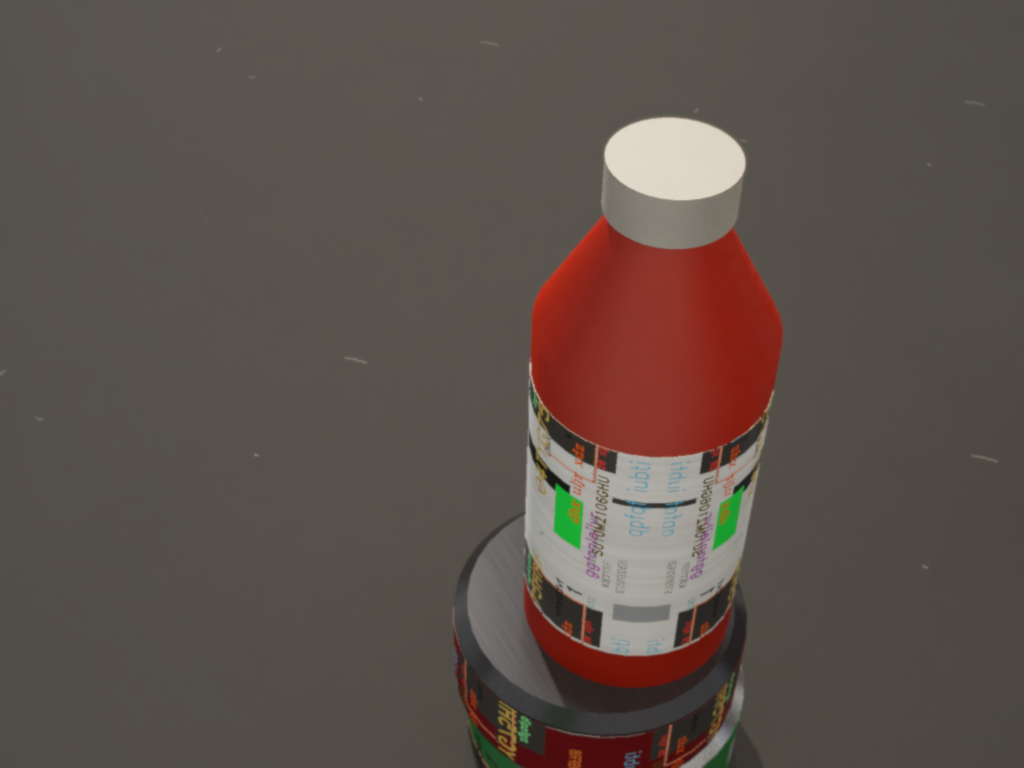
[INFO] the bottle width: 6 cm
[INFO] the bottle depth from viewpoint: 33 cm
